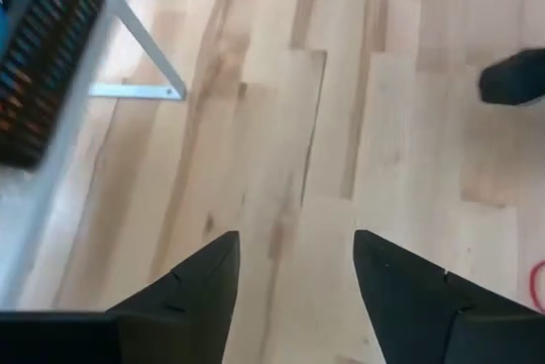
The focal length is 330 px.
How far does the arm still need to advance before the fingertips are even with the black basket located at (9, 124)?
(a) 4.0cm
(b) 2.4cm
(c) 1.4cm
(d) 6.8cm
-> (d)
wrist camera: gripper needs up or down to point at the black basket?
(a) down
(b) up
-> (b)
In this picture, the black basket is left of the gripper or right?
(a) left
(b) right
-> (a)
